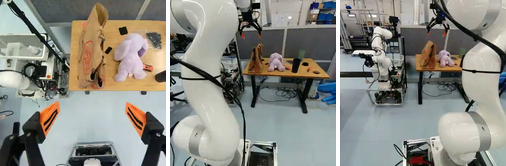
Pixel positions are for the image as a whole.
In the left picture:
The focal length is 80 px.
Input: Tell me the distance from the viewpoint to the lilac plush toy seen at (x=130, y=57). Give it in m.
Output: 0.494
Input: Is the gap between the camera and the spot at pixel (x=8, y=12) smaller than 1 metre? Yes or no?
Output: no
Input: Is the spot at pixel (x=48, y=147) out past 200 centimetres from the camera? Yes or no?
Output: no
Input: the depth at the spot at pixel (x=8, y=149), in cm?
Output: 9.2
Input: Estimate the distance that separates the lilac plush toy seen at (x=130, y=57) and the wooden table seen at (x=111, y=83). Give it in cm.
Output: 21.2
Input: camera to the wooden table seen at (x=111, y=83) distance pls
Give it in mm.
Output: 604
